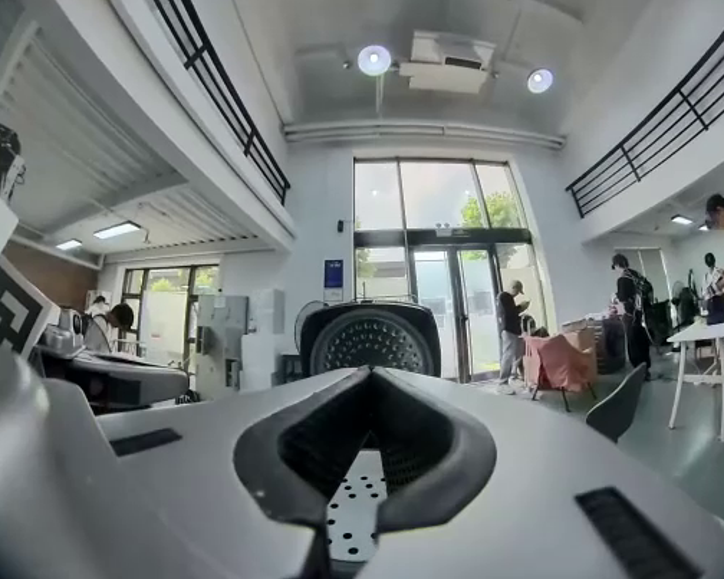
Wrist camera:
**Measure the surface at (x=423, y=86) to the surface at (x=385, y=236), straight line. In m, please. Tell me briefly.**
About 2.8 m.

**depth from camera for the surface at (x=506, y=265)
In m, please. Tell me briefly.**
Close to 3.5 m.

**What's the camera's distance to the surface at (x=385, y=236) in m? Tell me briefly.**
I'd estimate 3.7 m.

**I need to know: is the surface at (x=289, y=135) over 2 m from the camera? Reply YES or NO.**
YES.

